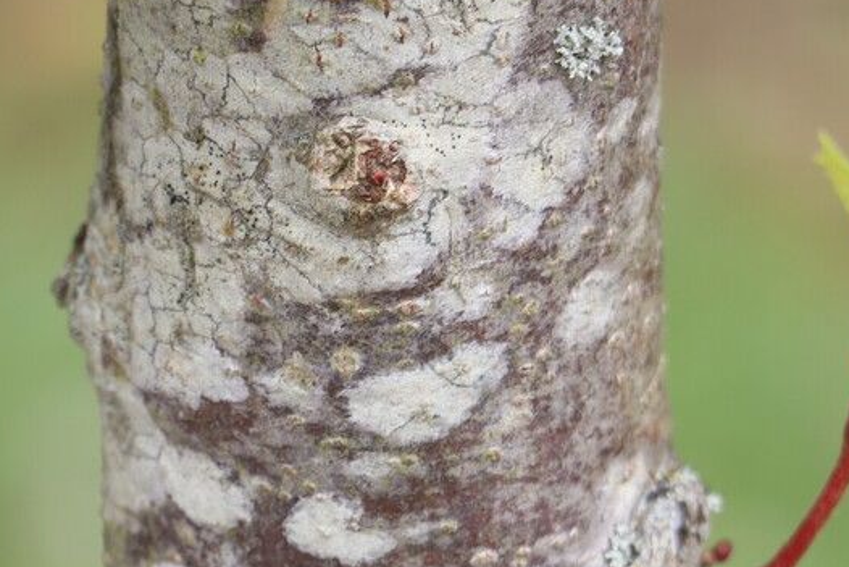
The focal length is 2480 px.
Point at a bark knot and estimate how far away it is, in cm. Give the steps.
Pixel: (363, 170)
Endpoints: (318, 133), (407, 209)
Size in the image = sqrt((407 - 318)^2 + (209 - 133)^2) = 117 px
True size: about 1.5 cm
Distance = focal length * true size / size in the image = 2480 * 1.5 / 117 = 31.8 cm
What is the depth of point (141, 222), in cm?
33.2
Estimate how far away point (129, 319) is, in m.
0.342
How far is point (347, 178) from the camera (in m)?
0.308
